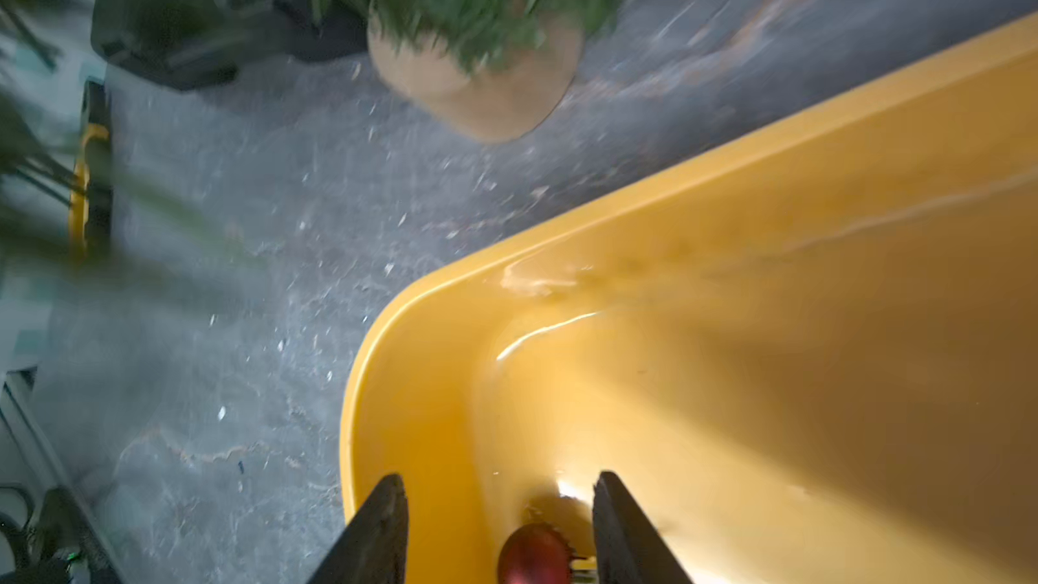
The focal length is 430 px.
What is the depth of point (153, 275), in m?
0.348
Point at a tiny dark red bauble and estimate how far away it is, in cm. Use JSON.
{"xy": [532, 568], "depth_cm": 15.6}
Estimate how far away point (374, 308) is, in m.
0.225
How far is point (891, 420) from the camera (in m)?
0.123
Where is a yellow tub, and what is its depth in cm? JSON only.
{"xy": [821, 333], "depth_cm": 13.3}
